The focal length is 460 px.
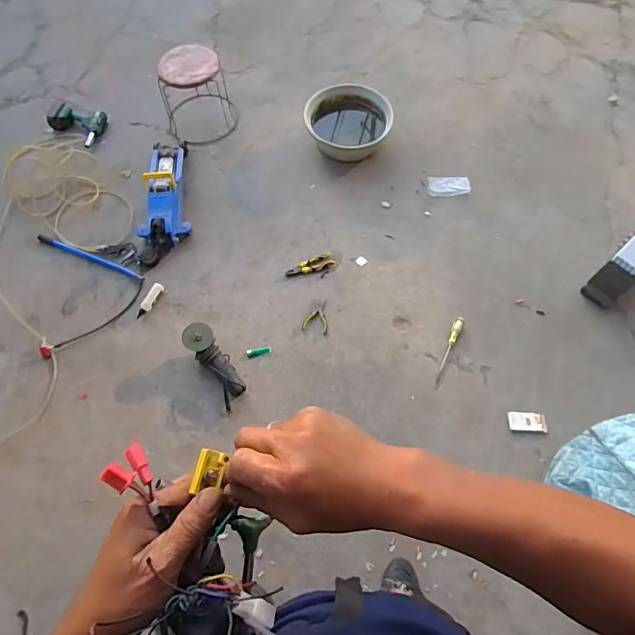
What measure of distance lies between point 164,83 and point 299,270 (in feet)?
3.09

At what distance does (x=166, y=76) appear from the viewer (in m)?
1.80

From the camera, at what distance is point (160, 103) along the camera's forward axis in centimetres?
210.0

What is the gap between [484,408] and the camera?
1.45 metres

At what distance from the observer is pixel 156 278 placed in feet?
5.54

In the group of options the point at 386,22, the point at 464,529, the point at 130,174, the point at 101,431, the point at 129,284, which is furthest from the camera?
the point at 386,22

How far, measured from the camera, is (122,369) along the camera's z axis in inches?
60.16

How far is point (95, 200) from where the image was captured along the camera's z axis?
6.124 ft

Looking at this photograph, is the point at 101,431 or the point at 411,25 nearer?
the point at 101,431

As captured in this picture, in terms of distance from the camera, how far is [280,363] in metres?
1.56

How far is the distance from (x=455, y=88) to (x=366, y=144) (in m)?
0.57

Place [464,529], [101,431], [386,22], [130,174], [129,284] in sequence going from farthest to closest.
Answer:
[386,22], [130,174], [129,284], [101,431], [464,529]

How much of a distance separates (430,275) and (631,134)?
1.08 metres

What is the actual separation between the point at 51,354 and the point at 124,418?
32.3cm

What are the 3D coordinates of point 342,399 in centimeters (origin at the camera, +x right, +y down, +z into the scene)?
(8.1, 26.7, 148.6)

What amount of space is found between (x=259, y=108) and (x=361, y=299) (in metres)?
1.01

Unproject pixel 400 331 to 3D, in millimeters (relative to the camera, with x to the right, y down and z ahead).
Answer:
(291, 50, 1604)

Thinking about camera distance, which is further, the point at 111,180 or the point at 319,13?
the point at 319,13

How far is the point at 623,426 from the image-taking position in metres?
1.42

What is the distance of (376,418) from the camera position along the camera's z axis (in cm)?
145.4

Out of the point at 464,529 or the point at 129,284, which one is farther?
the point at 129,284

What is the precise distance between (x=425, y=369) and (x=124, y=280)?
1.12 meters

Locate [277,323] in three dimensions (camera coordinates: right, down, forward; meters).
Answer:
(-0.144, 0.021, 1.630)
